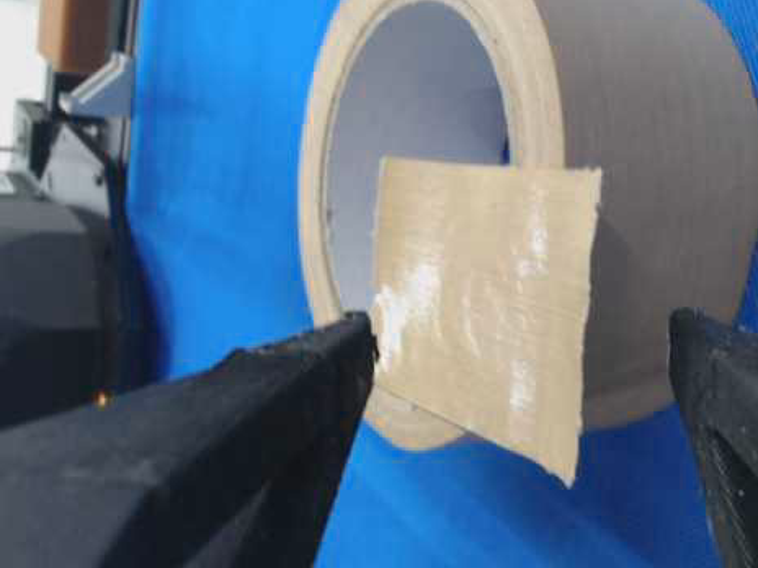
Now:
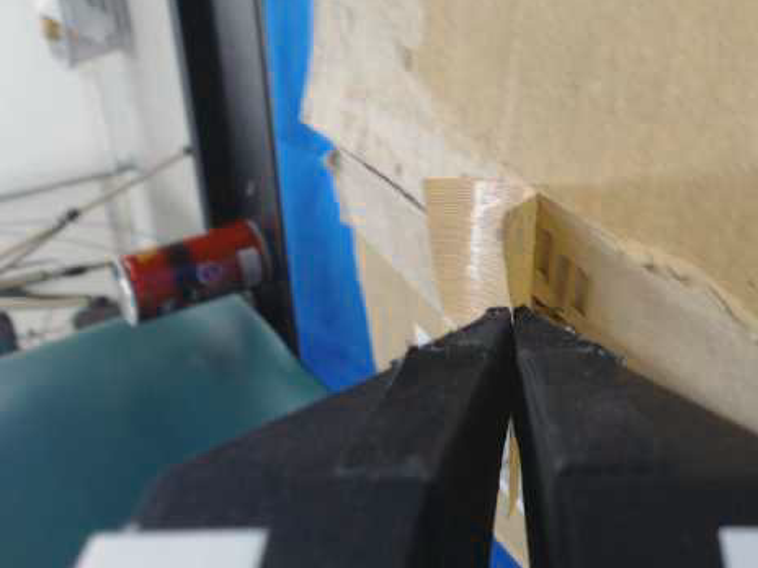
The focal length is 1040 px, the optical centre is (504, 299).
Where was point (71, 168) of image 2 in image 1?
out of view
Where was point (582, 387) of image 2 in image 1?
on the gripper
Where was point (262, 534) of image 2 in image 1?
moved
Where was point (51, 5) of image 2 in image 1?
out of view
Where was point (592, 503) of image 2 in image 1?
on the gripper
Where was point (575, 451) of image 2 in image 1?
on the gripper
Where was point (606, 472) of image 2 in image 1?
on the gripper
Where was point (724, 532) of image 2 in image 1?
on the gripper
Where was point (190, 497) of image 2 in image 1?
on the gripper
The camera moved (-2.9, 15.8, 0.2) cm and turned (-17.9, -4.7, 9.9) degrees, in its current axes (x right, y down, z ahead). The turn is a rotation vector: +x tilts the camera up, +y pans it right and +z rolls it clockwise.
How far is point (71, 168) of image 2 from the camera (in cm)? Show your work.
Same point in image 1: out of view, so can't triangulate
Estimated depth ≈ 511.2 cm
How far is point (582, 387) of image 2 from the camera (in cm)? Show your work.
Same point in image 1: it moves with the camera, so can't triangulate
Estimated depth ≈ 10.4 cm
